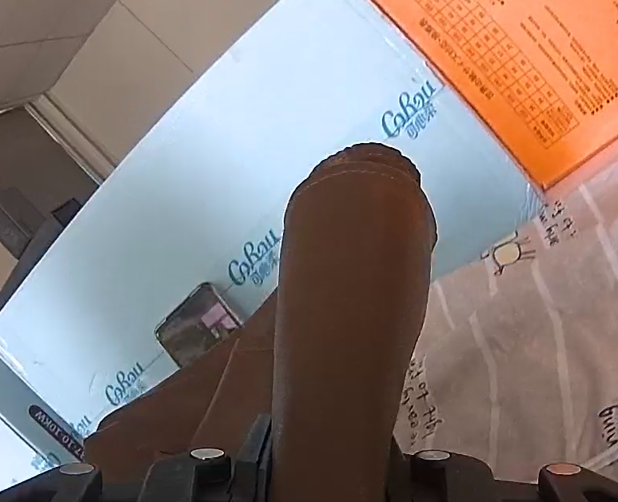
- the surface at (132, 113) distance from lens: 173.1 in
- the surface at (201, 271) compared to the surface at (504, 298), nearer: the surface at (504, 298)
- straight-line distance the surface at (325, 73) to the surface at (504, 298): 9.0 in
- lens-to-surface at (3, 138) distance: 150.4 in
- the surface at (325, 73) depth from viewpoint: 18.1 in
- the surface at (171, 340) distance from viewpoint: 19.8 in
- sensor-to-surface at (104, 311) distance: 20.3 in
